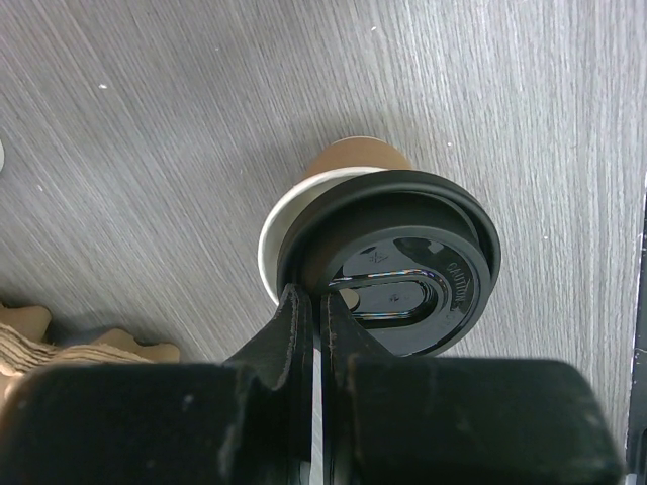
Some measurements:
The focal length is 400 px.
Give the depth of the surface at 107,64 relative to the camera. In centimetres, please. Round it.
22 cm
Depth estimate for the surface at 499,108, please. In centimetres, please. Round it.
22 cm
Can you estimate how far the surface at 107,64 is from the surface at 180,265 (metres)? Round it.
0.14 m
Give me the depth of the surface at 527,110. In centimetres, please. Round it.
22 cm
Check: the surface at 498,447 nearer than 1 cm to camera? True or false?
false
